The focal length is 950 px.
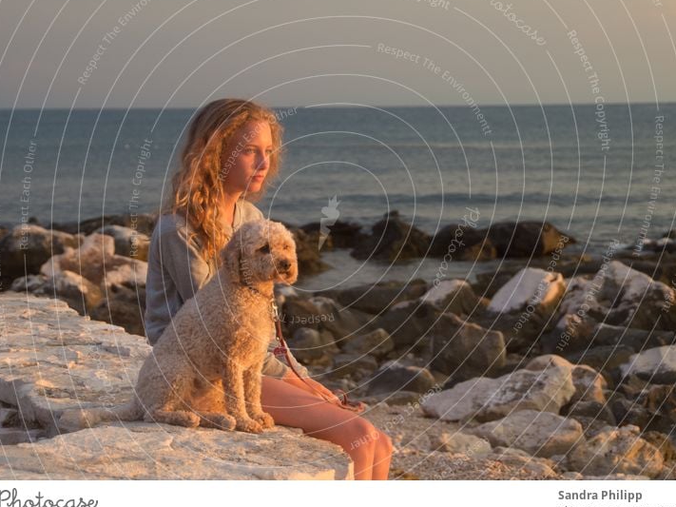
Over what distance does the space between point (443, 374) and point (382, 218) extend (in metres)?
11.5

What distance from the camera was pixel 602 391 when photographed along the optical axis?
9.75 m

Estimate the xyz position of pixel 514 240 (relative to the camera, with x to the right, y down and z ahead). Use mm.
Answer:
(3568, -269, 19303)

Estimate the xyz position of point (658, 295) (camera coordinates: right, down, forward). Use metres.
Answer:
(4.34, 0.57, 12.99)

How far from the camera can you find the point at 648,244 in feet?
60.6

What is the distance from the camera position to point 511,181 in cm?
2826

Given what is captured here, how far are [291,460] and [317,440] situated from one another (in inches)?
12.3

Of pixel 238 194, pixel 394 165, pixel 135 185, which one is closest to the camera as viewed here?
pixel 238 194

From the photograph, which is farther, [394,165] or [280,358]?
[394,165]

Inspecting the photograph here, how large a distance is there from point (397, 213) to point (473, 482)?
1724cm

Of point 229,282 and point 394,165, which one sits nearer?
point 229,282

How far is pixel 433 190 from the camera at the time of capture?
83.7 feet

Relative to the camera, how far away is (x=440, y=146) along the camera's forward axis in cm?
3562

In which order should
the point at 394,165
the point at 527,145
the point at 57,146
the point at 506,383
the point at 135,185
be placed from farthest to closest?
the point at 57,146 > the point at 527,145 > the point at 394,165 > the point at 135,185 > the point at 506,383

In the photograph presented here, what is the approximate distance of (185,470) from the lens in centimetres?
426

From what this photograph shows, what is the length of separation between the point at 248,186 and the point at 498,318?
27.9ft

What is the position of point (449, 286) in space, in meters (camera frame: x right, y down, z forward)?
(1.61, 0.48, 13.88)

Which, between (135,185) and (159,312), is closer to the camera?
(159,312)

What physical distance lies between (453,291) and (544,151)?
21226 mm

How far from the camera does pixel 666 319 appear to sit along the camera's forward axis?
41.3ft

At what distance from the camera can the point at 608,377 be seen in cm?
1042

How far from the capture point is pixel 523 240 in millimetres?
19273

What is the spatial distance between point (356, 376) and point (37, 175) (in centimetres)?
2385
